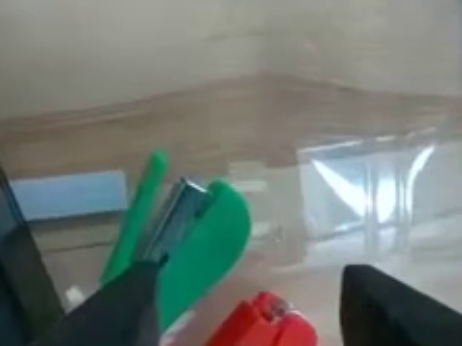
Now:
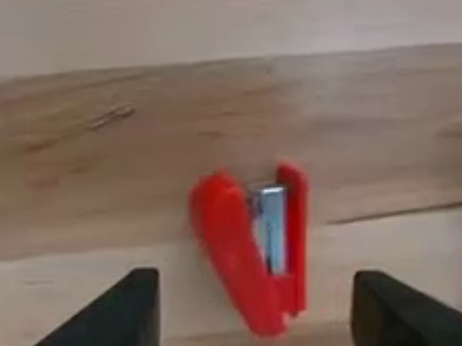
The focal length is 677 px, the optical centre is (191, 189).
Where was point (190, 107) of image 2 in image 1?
out of view
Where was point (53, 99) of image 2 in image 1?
out of view
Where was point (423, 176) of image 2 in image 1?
out of view
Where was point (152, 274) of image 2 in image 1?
on the gripper
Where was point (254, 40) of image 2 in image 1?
out of view
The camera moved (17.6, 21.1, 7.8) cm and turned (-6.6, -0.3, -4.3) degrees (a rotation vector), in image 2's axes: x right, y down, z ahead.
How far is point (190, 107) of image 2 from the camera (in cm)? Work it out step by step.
In image 1: out of view, so can't triangulate
Depth ≈ 16.3 cm
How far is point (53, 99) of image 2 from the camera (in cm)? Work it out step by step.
In image 1: out of view, so can't triangulate
Depth ≈ 15.8 cm
